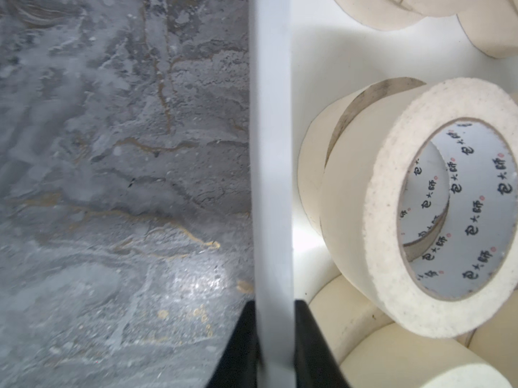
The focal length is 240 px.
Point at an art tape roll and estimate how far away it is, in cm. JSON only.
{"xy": [441, 293], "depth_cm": 10.9}
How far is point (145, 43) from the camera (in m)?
0.14
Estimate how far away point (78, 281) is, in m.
0.14
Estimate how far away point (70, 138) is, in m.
0.14
